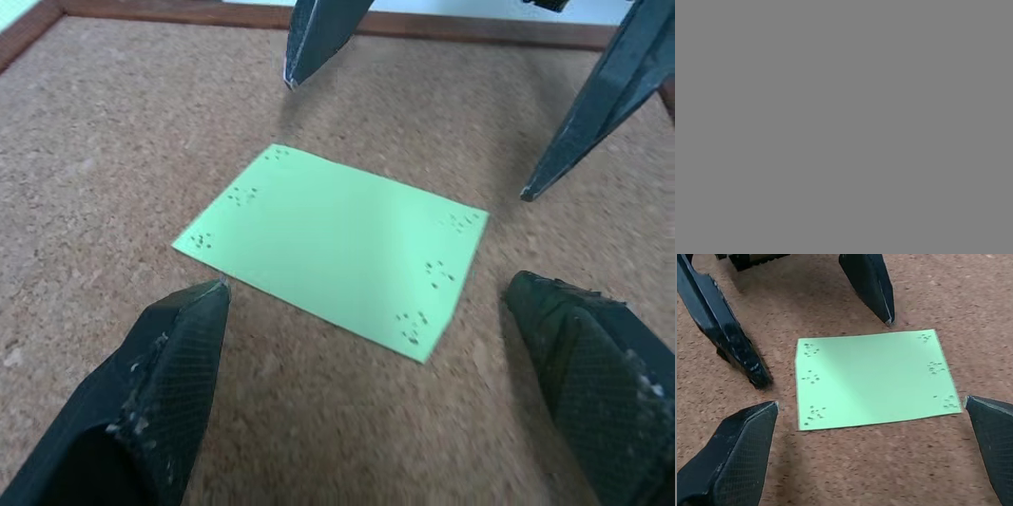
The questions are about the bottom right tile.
Q1. What's your best estimate of how long the note at pixel [873, 380] is? I need it in centimeters.
A1. 7.5 cm

Q2. Tell me the distance from the camera to the note at pixel [873, 380]. I need it in centimeters.
A2. 13.2 cm

